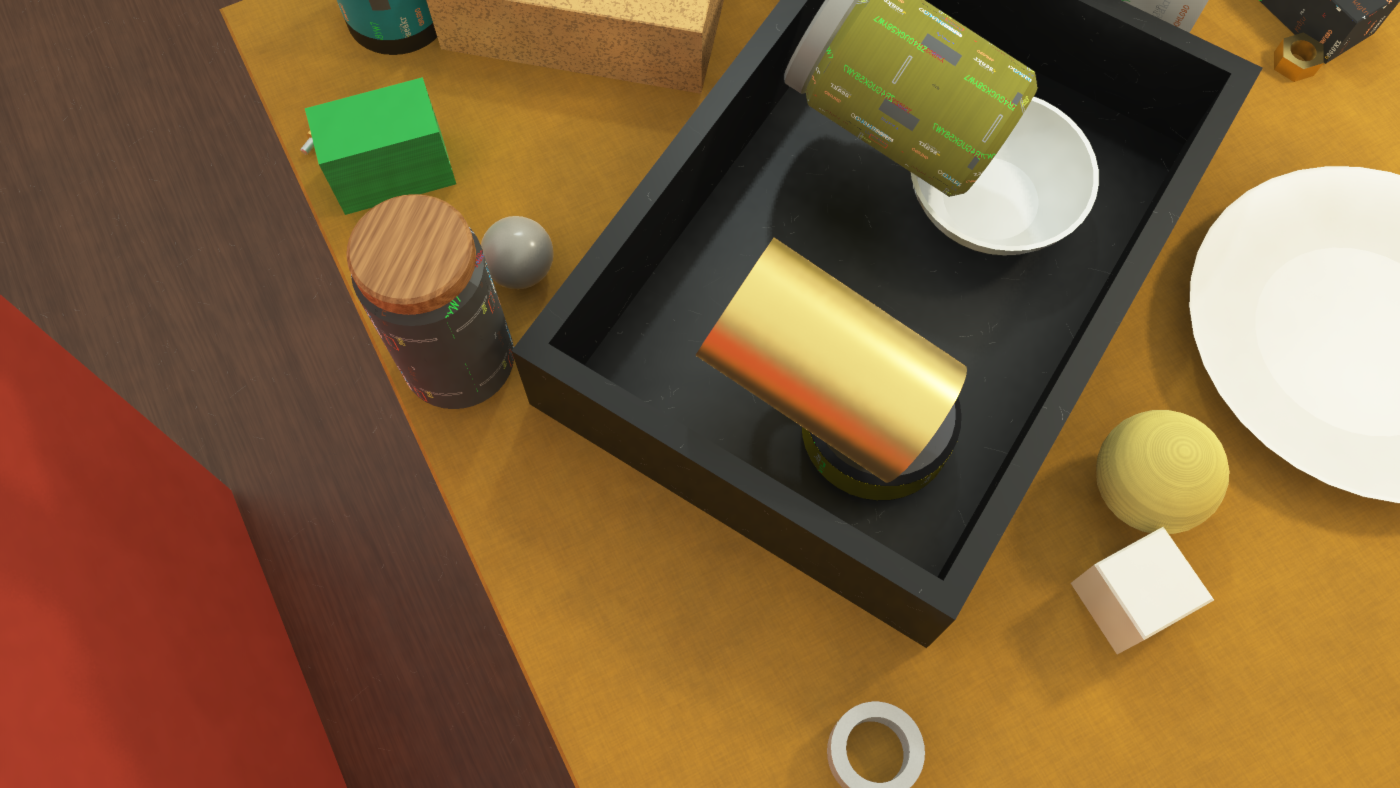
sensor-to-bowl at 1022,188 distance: 29 in.
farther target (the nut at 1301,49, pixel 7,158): Pixel 7,158.
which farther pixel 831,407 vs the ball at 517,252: The ball at 517,252.
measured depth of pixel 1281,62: 30 in.
